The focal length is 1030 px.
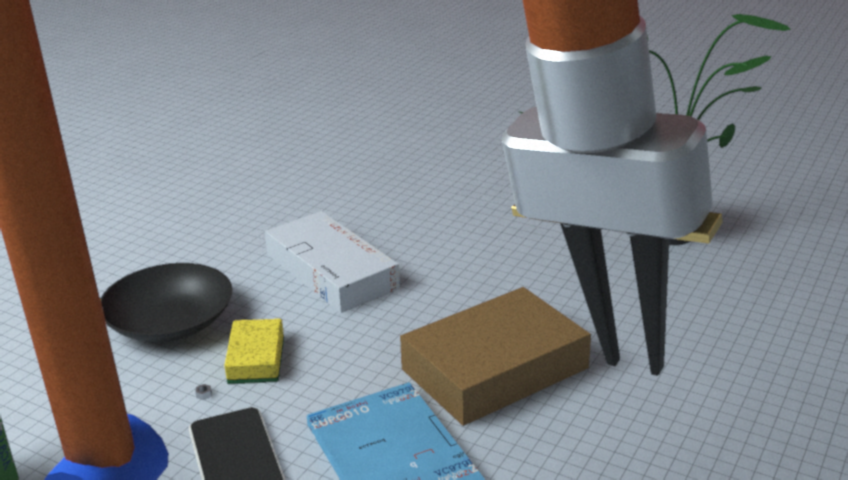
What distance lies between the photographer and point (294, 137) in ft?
5.609

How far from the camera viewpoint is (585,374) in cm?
113.3

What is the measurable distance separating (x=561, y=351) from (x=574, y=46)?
69.9cm

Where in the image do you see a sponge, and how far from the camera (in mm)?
(254, 351), 1139 mm

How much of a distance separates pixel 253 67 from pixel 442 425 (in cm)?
115.3

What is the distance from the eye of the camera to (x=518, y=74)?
1.936 meters

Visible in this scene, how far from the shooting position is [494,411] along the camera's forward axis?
3.542 ft

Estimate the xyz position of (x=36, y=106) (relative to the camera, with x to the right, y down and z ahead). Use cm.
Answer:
(-23.1, -8.0, 61.1)

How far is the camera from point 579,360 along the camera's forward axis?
1.125m

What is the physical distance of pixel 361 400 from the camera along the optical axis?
1081 mm

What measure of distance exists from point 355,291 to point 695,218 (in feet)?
2.655

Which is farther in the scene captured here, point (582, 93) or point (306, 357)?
point (306, 357)

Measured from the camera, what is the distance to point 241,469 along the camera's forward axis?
3.288 feet

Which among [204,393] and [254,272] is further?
[254,272]

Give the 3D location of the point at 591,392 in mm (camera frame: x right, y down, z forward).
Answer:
(181, 164, 1105)

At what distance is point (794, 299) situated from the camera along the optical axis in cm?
125.1

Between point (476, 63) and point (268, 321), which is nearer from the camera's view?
point (268, 321)

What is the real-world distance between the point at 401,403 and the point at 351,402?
0.053 metres
